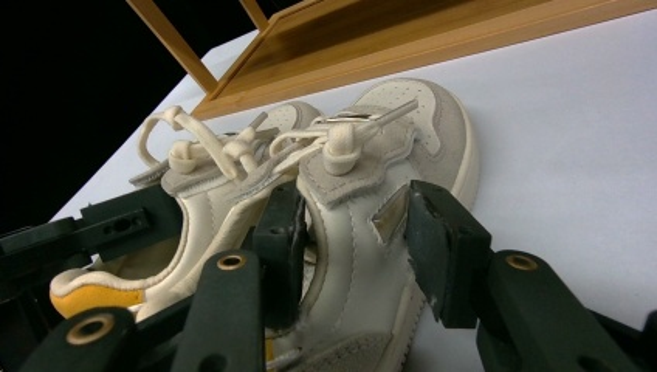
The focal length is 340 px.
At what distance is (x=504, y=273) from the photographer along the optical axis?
6.4 cm

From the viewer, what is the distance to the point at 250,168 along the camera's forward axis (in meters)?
0.126

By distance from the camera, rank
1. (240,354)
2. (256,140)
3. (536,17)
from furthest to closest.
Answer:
1. (536,17)
2. (256,140)
3. (240,354)

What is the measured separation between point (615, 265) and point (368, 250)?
8.1cm

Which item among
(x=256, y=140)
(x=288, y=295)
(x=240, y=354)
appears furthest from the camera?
(x=256, y=140)

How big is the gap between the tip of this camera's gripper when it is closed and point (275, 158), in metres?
0.035

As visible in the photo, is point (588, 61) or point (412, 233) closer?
point (412, 233)

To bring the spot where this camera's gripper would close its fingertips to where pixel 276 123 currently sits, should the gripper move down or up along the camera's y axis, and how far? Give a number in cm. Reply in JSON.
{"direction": "up", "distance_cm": 4.2}

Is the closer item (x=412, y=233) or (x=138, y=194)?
(x=412, y=233)

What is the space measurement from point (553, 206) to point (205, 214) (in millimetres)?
127

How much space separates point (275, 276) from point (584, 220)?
11.1cm

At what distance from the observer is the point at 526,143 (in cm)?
15.0

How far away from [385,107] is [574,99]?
8.6cm

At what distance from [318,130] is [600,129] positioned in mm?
116

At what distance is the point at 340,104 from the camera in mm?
250

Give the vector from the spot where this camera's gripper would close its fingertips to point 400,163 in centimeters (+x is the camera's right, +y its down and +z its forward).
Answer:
(1.6, -1.4, 0.4)

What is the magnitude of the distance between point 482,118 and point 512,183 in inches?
1.83

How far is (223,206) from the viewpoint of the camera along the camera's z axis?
0.116 m

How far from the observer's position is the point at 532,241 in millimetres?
122

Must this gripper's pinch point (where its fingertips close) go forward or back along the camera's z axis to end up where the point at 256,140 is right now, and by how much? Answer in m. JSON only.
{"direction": "forward", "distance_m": 0.038}

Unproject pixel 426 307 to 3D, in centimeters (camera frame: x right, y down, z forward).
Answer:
(3.1, 3.8, 10.5)

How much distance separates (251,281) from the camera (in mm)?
62

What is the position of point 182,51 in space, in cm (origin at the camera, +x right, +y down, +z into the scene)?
(-15.5, -14.2, 35.6)

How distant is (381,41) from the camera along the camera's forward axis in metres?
0.274

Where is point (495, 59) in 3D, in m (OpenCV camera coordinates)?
(0.099, -0.074, 0.198)

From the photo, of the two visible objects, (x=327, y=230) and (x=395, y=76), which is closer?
(x=327, y=230)

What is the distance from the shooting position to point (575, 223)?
0.118 m
